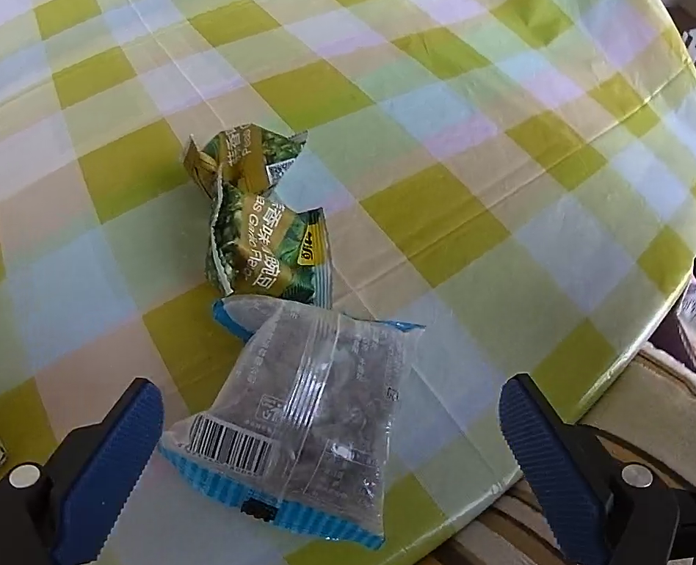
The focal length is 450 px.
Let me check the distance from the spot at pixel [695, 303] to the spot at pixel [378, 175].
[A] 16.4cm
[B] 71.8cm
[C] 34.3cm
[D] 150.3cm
[C] 34.3cm
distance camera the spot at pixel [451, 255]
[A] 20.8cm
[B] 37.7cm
[A] 20.8cm
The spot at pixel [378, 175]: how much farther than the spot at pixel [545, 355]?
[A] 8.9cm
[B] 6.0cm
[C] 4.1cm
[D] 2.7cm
[C] 4.1cm
